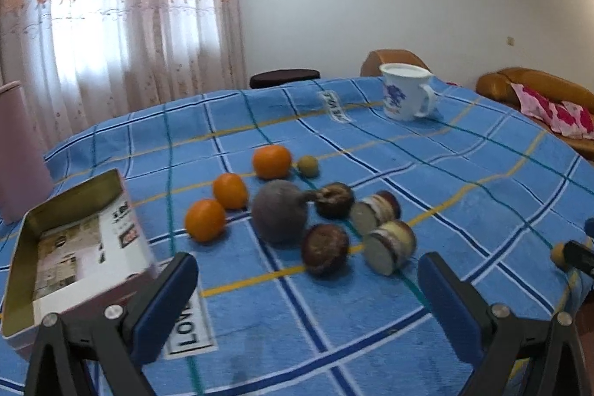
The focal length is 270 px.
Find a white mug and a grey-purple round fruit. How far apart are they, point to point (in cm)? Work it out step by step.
White mug: pixel (405, 91), depth ≈ 44.3 cm
Grey-purple round fruit: pixel (279, 217), depth ≈ 19.7 cm
Gap across the image ≈ 27.6 cm
Depth gap = 44.3 - 19.7 = 24.6 cm
Total distance = √(gap across the image² + depth gap²) = √(27.6² + 24.6²) = 37.0 cm
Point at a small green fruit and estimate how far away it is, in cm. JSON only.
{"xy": [308, 165], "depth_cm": 30.5}
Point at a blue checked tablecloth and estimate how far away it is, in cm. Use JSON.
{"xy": [465, 185], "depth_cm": 25.9}
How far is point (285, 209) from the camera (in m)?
0.20
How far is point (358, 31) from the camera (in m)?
2.21
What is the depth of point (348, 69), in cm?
241.7
